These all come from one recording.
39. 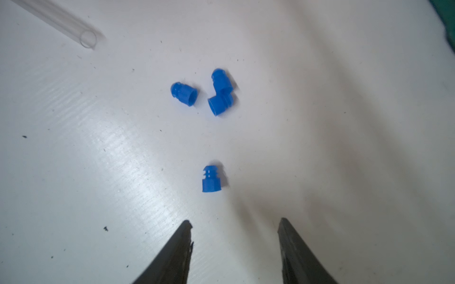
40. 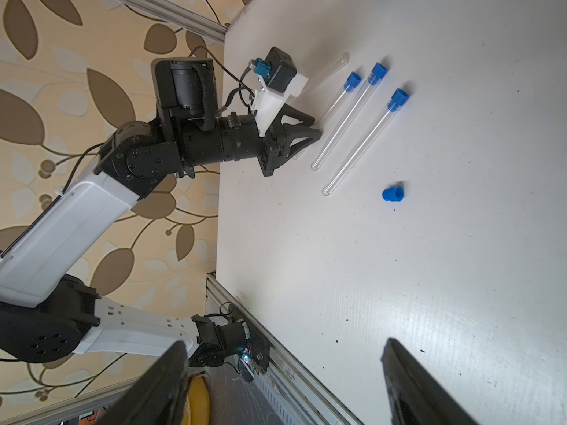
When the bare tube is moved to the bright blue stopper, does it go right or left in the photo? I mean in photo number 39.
right
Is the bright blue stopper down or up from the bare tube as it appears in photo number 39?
down
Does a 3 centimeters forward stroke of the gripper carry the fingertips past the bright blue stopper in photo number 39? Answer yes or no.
no
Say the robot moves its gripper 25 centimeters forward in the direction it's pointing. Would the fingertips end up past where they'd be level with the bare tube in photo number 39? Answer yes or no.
yes
